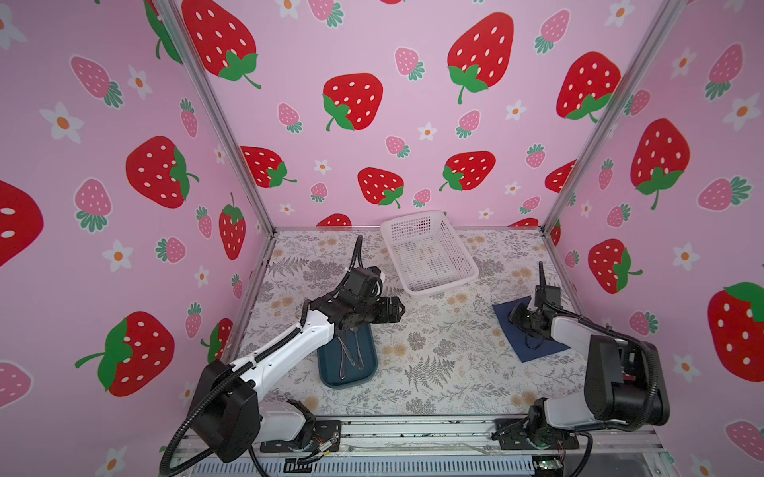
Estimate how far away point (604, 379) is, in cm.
45.3
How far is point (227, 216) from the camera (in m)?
0.972
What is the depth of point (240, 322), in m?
1.016
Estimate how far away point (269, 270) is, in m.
1.109
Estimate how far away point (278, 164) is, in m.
1.056
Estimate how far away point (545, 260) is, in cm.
114.2
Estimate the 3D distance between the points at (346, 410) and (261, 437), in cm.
31.0
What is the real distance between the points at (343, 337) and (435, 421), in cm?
35.9
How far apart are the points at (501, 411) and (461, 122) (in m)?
0.874
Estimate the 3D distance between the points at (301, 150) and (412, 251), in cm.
54.7
